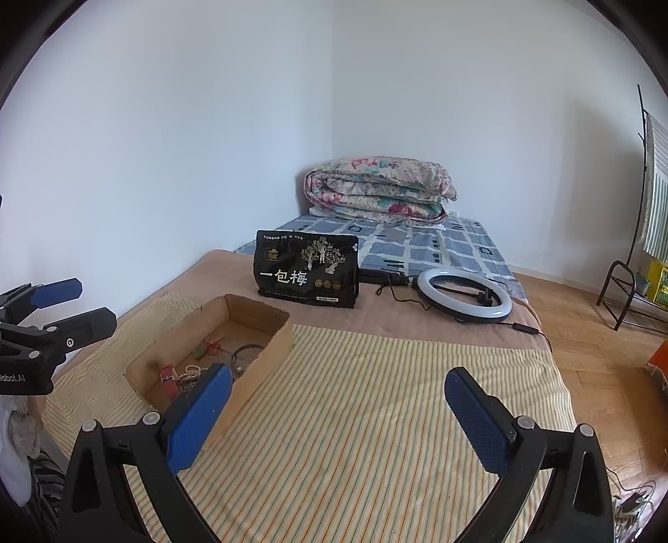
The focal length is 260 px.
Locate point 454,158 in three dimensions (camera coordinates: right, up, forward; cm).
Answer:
(74.4, 82.2, 132.6)

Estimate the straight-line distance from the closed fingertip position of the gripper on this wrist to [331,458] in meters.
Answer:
0.213

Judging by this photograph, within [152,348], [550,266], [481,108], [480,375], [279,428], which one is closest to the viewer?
[279,428]

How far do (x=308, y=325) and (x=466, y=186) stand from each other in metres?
1.445

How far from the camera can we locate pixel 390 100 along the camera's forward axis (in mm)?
1266

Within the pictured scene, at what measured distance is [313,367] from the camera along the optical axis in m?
0.398

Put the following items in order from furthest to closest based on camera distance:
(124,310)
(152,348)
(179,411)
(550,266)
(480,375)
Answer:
1. (550,266)
2. (124,310)
3. (480,375)
4. (152,348)
5. (179,411)

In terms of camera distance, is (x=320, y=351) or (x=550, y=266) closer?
(x=320, y=351)

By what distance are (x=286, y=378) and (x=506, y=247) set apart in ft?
5.579

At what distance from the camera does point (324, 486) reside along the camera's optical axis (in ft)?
0.755

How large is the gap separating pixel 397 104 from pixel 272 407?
1.697m

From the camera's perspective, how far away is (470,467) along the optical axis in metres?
0.233

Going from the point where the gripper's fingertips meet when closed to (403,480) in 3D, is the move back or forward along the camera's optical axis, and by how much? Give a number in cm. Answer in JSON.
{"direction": "forward", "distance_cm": 10.3}

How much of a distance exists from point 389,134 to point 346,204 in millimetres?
652

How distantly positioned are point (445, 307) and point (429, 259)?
380mm

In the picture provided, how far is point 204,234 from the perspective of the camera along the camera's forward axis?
2.456 feet

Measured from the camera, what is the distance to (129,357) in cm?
37.1

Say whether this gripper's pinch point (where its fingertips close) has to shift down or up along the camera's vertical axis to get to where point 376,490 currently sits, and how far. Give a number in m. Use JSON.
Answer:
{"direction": "down", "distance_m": 0.190}

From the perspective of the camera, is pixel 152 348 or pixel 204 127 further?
pixel 204 127

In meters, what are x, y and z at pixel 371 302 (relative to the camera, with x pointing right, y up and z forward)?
(0.080, -0.027, 0.571)

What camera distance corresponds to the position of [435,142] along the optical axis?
131.9 cm

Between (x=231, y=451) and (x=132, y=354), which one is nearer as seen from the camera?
(x=231, y=451)

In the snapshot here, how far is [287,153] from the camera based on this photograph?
108.1 cm

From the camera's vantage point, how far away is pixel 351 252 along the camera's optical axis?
51.9 centimetres

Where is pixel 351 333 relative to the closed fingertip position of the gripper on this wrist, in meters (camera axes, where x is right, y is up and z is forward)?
(0.028, -0.043, 0.338)

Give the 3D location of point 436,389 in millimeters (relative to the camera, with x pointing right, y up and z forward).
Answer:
(154, -151, 350)

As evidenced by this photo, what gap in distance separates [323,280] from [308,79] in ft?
4.021
